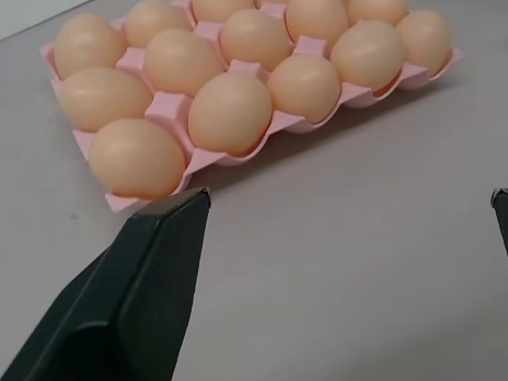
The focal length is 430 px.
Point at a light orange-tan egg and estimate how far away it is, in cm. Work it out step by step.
Position in the image: (231, 108)
Edges: (223, 152), (238, 72)
Span in pixels = sqrt((238 - 223)^2 + (152 - 72)^2) = 81 px
Actual span: about 4.2 cm
Depth = focal length * actual span / span in pixels = 430 * 4.2 / 81 = 22.3 cm
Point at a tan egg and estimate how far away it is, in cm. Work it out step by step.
Position in the image: (88, 42)
Edges: (55, 50), (121, 34)
Span in pixels = sqrt((121 - 55)^2 + (50 - 34)^2) = 68 px
Actual span: about 3.7 cm
Depth = focal length * actual span / span in pixels = 430 * 3.7 / 68 = 23.4 cm
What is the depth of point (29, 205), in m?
0.218
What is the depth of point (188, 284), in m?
0.087
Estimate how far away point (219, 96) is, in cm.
21.1
